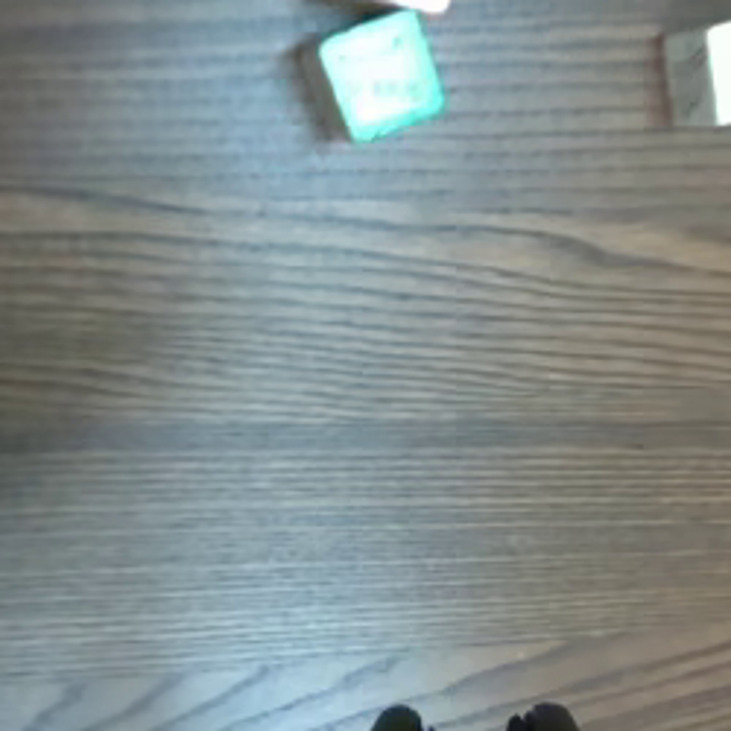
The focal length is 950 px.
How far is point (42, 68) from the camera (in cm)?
26.5
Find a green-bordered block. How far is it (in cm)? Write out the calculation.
Position in the image: (375, 71)
Endpoints: (359, 28), (397, 129)
Size in pixels = √((397 - 359)² + (129 - 28)²) = 108 px
True size ≈ 2.9 cm
Depth = focal length × true size / size in pixels = 950 × 2.9 / 108 = 25.5 cm
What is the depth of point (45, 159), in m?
0.271
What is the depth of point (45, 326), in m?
0.284
